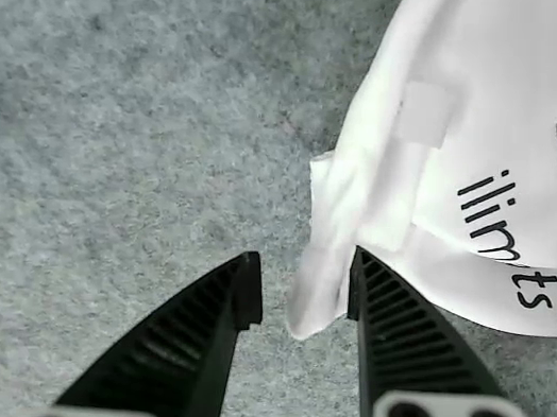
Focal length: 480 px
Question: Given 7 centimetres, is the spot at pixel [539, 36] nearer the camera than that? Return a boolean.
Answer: false

